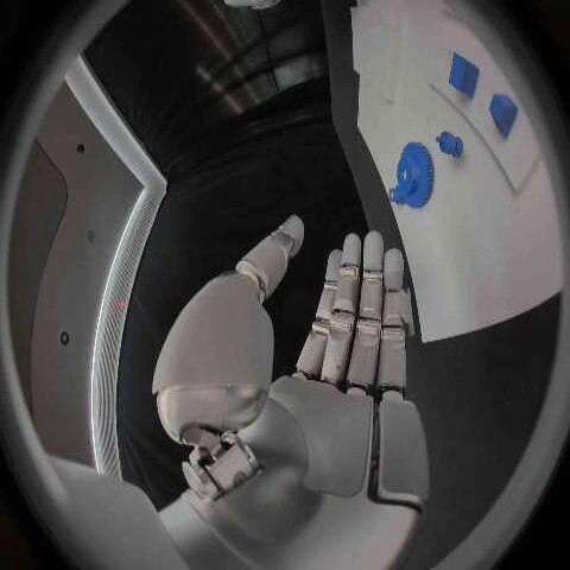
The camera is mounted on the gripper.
- which is nearer, the spot at (x=166, y=215) or the spot at (x=146, y=349)
- The spot at (x=146, y=349), it seems.
- Judging from the image, how far is the spot at (x=247, y=223) from the spot at (x=195, y=226)?
- It comes to 46.4 centimetres.
- need distance the spot at (x=266, y=125) to the spot at (x=146, y=349)
- About 170.1 centimetres.
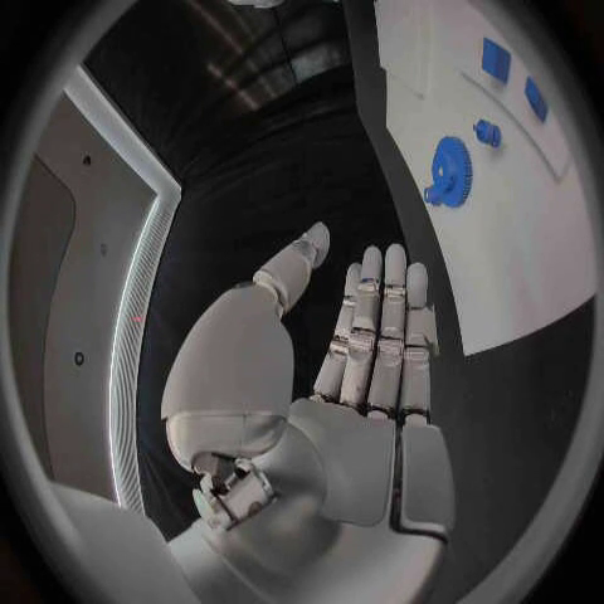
- Judging from the image, how far is the spot at (x=151, y=351) from the spot at (x=287, y=152)?
- It comes to 163.7 centimetres.
- need distance the spot at (x=183, y=268) to the spot at (x=252, y=208)
- About 65.2 centimetres.
